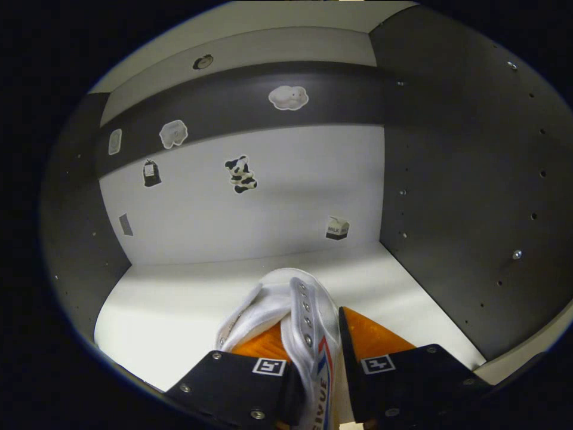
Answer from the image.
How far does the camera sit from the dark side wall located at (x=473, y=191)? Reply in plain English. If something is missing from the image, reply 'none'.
The estimated depth of the dark side wall located at (x=473, y=191) from the camera is 9.3 cm.

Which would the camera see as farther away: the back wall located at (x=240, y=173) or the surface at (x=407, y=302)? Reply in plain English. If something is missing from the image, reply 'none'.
Of the back wall located at (x=240, y=173) and the surface at (x=407, y=302), the one farther from the camera is the back wall located at (x=240, y=173).

